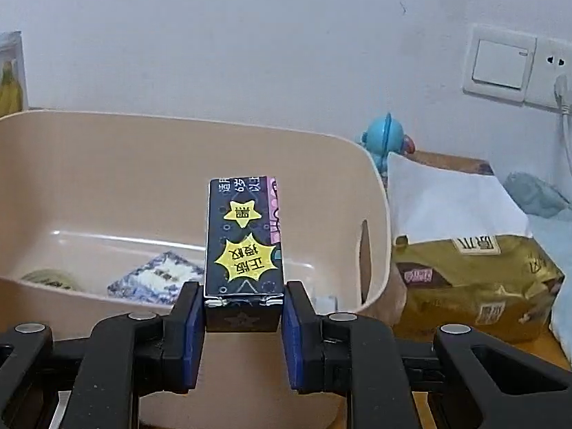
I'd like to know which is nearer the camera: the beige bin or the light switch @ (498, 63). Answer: beige bin
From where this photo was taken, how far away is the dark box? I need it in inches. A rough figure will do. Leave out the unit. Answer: 5
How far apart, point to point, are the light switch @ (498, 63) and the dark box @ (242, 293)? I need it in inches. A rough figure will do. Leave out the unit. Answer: 23
